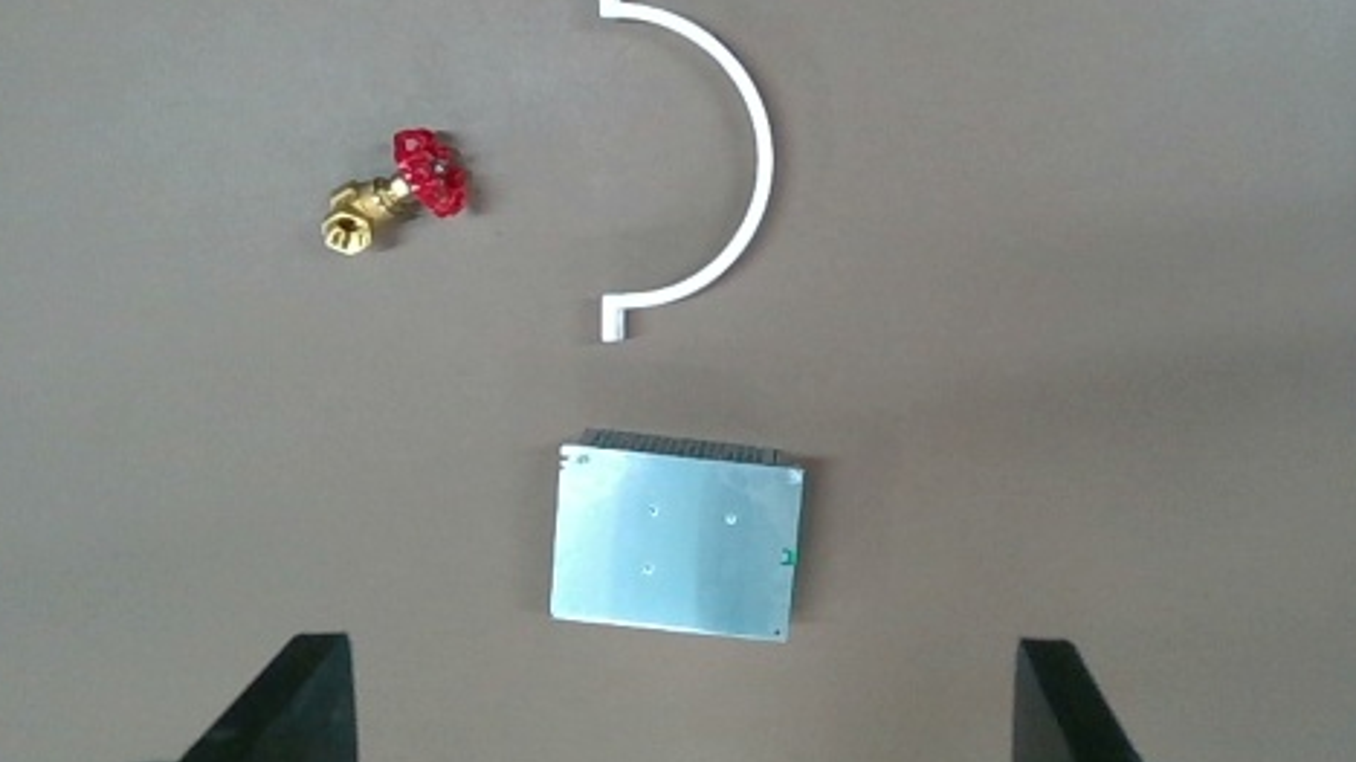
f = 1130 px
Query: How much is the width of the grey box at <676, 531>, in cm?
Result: 13 cm
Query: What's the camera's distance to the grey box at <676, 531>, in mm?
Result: 604 mm
